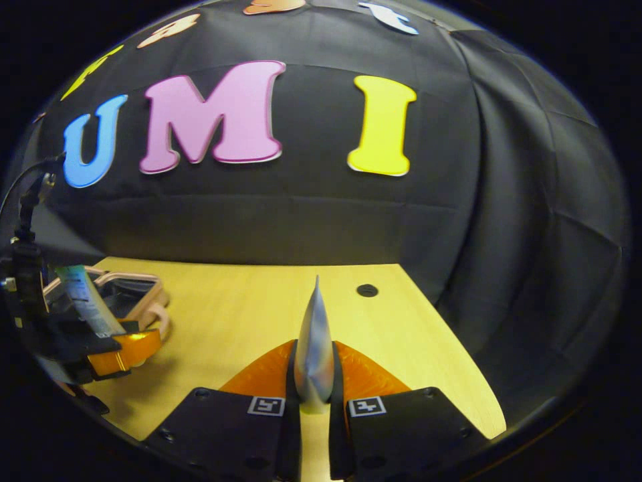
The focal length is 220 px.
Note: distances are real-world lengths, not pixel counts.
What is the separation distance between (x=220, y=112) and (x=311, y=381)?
531 millimetres

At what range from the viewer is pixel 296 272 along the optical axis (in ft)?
1.893

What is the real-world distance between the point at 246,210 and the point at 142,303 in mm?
342

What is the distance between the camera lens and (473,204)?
0.562 metres

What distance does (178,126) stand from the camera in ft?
1.132

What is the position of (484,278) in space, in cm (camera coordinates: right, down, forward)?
(53.3, 13.0, 53.5)

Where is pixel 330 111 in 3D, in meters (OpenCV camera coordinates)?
(0.026, -0.332, 0.402)

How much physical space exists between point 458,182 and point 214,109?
68.4cm

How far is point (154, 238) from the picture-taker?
0.505m

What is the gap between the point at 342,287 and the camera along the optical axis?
0.514 m

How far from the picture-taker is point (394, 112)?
41.8 cm

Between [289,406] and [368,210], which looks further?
[368,210]

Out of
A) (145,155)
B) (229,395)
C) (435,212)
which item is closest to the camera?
(229,395)

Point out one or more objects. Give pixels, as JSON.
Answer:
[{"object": "silvery tube", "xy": [314, 348]}]

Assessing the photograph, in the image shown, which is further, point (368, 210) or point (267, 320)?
point (368, 210)

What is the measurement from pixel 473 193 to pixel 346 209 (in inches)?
17.41

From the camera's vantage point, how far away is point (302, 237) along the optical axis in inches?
21.92

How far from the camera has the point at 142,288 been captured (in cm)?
36.3
